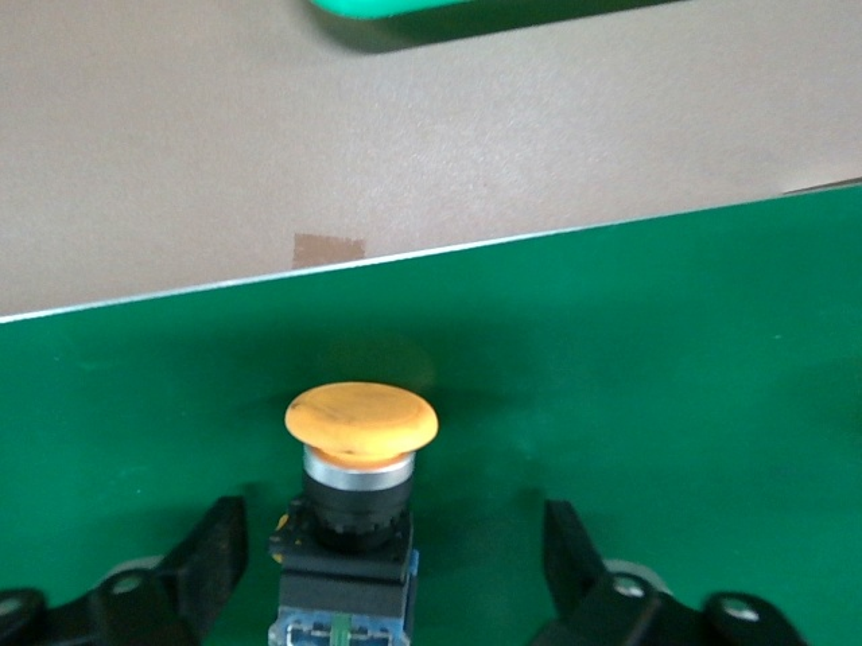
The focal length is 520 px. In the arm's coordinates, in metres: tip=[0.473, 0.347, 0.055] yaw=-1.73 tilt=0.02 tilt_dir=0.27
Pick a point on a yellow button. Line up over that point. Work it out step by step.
Yellow button: at (360, 420)
Spot straight below the gripper: (400, 514)
Gap right in the image: about -0.008 m
Gap up in the image: about 0.038 m
Image right, in the arm's axes = (cos(yaw), sin(yaw)) = (cos(-1.73), sin(-1.73)) = (-0.159, -0.987)
Image up, in the arm's axes = (-sin(yaw), cos(yaw)) = (0.987, -0.159)
Move = gap right * image right + gap up * image up = -0.008 * (-0.159, -0.987) + 0.038 * (0.987, -0.159) = (0.039, 0.002) m
Target = tip + move = (0.473, 0.347) + (0.039, 0.002) = (0.512, 0.349) m
Distance to move = sqrt(0.039^2 + 0.002^2) = 0.039 m
Lined up before the move (within 0.02 m)? 0.039 >= 0.02, so no
